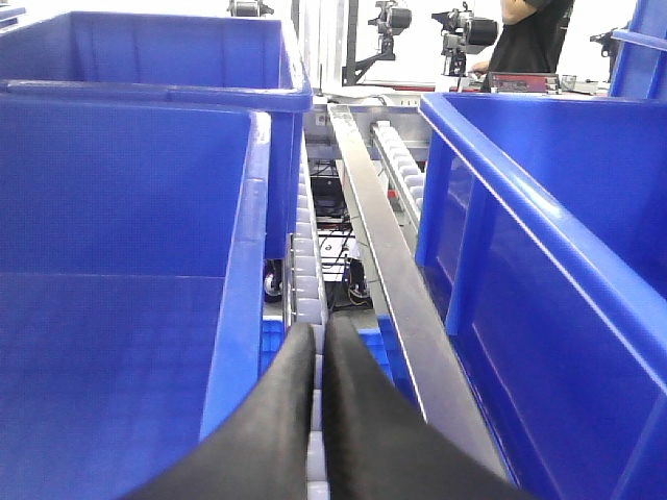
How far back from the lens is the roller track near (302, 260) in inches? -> 20.8 inches
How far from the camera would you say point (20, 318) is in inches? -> 16.2 inches
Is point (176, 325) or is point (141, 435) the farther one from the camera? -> point (176, 325)
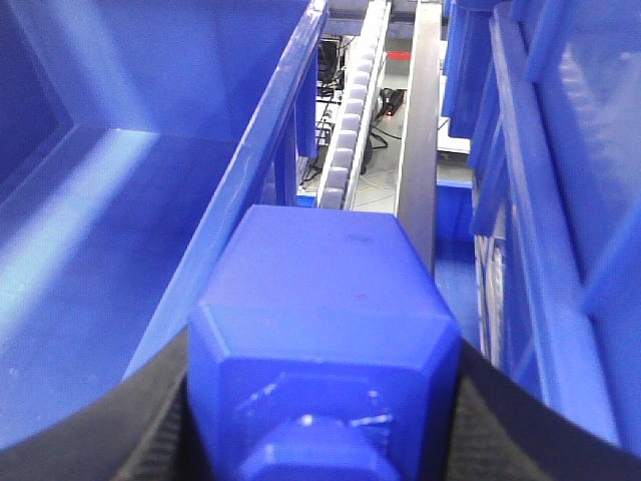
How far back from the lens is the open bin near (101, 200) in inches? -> 20.1 inches
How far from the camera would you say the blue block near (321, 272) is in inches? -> 4.0 inches
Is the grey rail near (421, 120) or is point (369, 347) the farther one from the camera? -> the grey rail near (421, 120)
